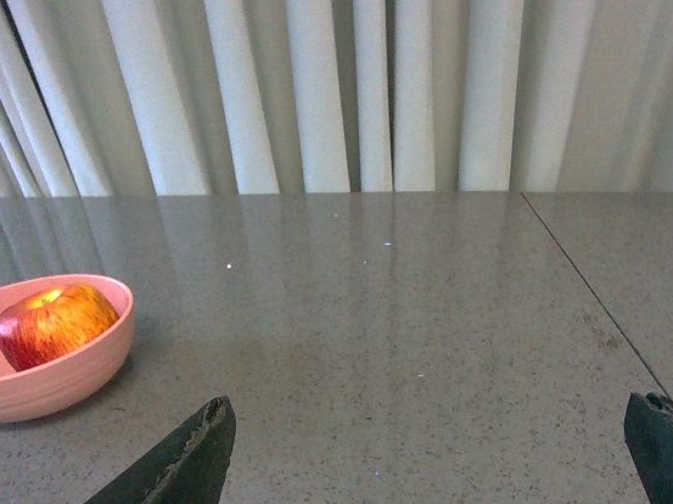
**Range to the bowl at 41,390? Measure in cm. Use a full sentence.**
From the viewpoint of this photo, the bowl at 41,390 is 28.6 cm away.

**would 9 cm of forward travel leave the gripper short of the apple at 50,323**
Yes.

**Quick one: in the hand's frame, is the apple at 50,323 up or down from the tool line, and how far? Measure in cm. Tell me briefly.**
The gripper should go 9.7 cm down.

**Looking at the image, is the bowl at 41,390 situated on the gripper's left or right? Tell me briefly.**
Measured against the claw, the bowl at 41,390 lies left.

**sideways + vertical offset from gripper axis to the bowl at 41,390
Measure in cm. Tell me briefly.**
You'd move 20.8 cm left and 12.1 cm down.

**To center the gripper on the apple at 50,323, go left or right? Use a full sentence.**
Aligning the TCP with the apple at 50,323 requires a shift to the left.

